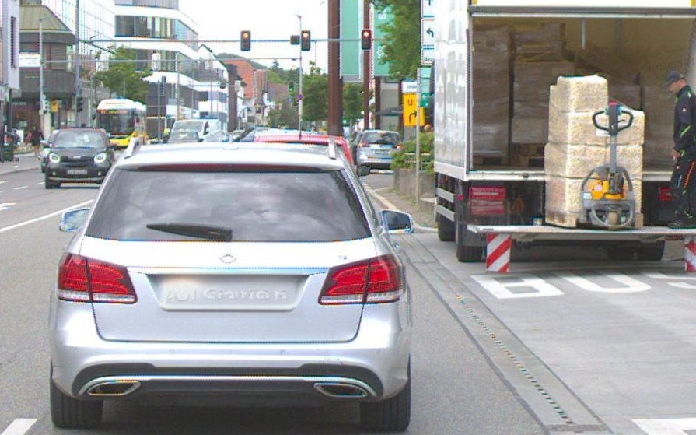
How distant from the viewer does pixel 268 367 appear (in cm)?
1228

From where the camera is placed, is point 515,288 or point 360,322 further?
point 515,288

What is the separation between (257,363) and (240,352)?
9 cm

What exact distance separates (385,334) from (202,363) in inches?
34.0

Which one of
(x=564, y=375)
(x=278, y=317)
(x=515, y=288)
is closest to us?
(x=278, y=317)

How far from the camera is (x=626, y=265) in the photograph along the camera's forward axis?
2940 centimetres

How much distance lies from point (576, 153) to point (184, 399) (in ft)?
53.3

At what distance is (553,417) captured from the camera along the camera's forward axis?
14.8 metres

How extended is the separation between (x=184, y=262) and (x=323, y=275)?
65 cm

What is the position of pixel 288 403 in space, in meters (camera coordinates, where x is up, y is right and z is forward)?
(-0.85, -0.28, 12.33)

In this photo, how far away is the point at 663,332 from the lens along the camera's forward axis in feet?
66.5

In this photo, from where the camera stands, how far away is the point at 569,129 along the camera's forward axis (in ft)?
110

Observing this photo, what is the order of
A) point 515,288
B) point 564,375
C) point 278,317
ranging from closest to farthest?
1. point 278,317
2. point 564,375
3. point 515,288

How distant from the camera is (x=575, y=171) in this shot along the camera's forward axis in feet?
93.0

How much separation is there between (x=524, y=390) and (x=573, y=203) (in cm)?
1239

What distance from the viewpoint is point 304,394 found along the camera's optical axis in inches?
484

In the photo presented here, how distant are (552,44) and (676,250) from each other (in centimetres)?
438

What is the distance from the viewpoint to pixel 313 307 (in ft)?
40.7

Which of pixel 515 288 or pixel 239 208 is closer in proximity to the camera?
pixel 239 208

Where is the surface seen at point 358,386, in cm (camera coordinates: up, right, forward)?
(-78, 5, 1242)

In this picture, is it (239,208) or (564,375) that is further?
(564,375)

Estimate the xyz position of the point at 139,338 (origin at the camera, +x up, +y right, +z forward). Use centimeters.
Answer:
(-56, -97, 1237)

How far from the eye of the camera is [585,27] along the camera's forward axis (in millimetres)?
34768
